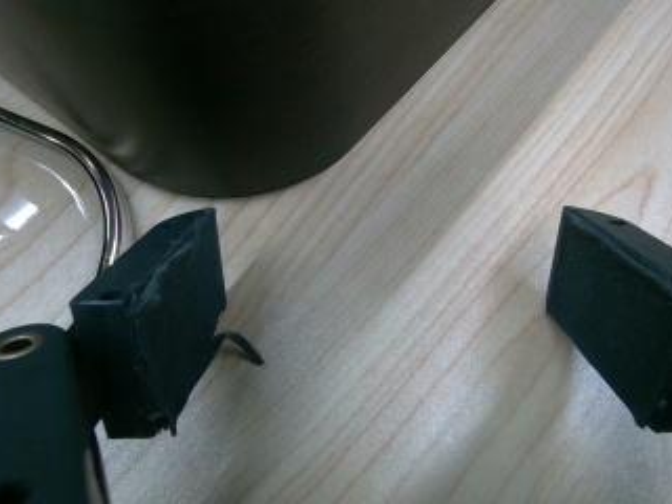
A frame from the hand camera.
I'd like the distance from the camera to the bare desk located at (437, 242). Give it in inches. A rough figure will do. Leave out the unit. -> 4
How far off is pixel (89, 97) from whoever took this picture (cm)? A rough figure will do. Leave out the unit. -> 9
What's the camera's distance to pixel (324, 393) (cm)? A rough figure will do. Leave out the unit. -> 9
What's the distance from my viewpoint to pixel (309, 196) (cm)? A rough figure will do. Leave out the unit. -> 11
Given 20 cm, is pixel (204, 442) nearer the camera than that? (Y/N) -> Y
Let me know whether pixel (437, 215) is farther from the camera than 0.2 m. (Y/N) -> N
